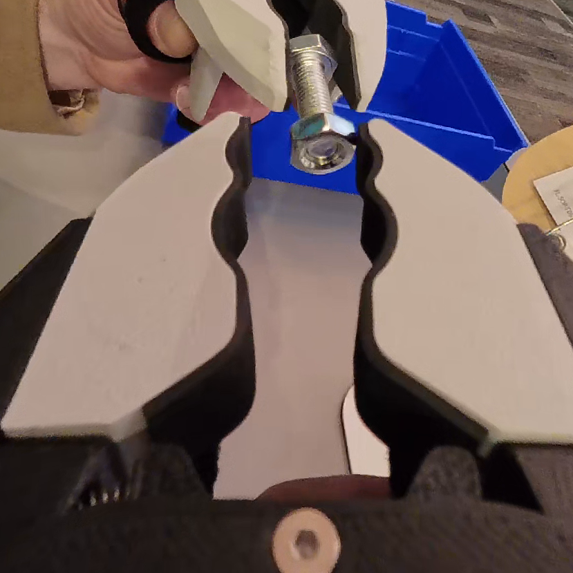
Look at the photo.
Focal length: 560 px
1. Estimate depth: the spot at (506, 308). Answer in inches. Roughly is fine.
3
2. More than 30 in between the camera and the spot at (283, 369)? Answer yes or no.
No
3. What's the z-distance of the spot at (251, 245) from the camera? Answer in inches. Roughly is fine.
17
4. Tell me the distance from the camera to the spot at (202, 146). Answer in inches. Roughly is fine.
4
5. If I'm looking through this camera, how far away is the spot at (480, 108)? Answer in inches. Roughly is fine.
20
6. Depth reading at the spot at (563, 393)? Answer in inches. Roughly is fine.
3
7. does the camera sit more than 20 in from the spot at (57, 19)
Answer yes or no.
No
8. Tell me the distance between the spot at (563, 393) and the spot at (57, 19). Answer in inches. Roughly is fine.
11
